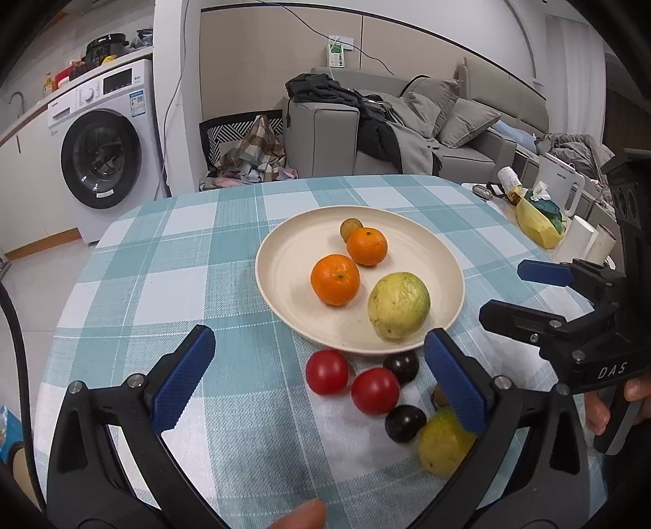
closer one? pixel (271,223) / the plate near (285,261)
The plate near (285,261) is the nearer one.
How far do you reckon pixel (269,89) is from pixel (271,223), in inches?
About 51.4 inches apart.
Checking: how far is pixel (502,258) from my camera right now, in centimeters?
27.6 centimeters, roughly.
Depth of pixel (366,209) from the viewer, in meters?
It's 0.294 meters away.
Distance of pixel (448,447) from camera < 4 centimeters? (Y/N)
N
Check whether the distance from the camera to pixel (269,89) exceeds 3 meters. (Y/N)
N
